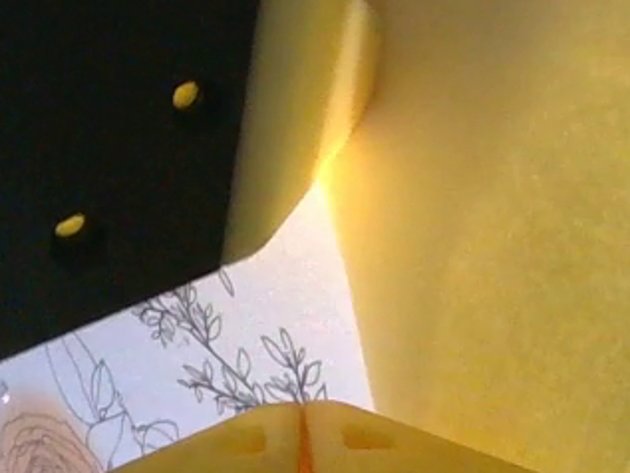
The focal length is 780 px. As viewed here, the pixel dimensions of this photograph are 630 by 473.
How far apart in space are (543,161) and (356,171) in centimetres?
2.8

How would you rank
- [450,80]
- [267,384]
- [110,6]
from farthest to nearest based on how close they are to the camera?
1. [267,384]
2. [450,80]
3. [110,6]

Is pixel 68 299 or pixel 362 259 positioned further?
pixel 362 259

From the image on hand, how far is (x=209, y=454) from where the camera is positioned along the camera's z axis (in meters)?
0.079

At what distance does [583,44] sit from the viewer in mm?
94

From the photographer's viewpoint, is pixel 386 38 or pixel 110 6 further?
pixel 386 38

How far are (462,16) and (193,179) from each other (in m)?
0.046

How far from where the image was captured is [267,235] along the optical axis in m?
0.086

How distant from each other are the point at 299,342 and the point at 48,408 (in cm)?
6.9

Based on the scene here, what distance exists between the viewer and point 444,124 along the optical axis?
0.344 ft

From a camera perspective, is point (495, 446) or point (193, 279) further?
point (495, 446)

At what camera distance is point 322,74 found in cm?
8.7

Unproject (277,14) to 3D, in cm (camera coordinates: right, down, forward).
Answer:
(-0.4, -2.2, 7.5)

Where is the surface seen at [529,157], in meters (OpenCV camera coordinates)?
(0.027, -0.010, 0.099)

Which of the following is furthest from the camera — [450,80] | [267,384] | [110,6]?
[267,384]

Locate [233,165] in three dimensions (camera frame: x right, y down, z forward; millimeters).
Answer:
(-8, -7, 79)

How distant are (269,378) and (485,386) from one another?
0.042m

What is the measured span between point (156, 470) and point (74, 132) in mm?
33

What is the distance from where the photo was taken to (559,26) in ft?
0.312

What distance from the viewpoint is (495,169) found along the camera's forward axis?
0.102m

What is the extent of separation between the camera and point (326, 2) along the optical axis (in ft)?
0.265

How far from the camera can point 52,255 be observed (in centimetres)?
7.2
